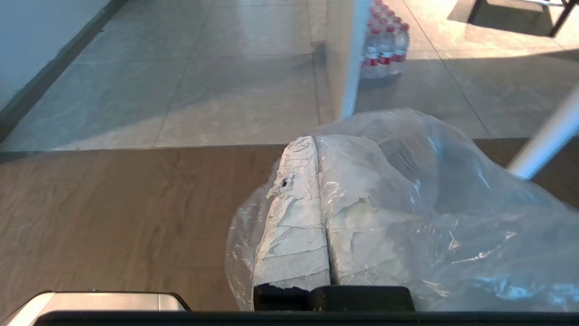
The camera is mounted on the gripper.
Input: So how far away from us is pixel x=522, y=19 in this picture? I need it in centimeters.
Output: 161.4
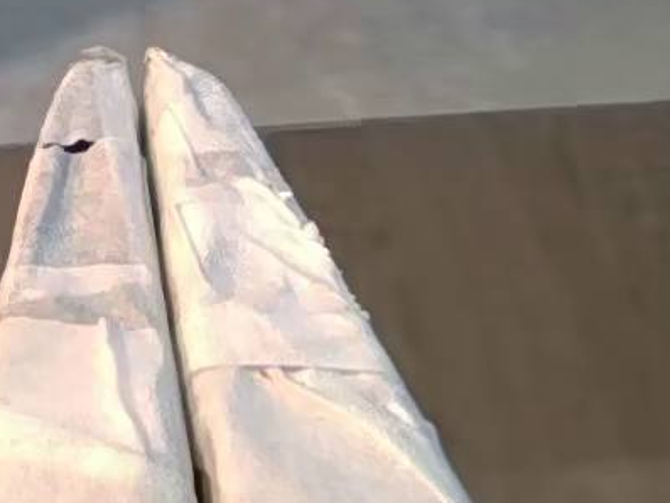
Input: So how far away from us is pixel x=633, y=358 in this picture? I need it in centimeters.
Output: 96.2
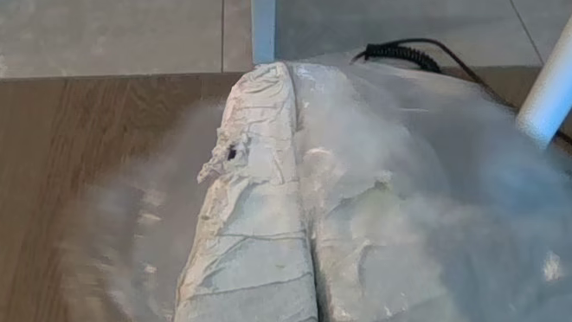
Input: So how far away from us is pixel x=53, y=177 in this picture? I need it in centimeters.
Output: 87.8
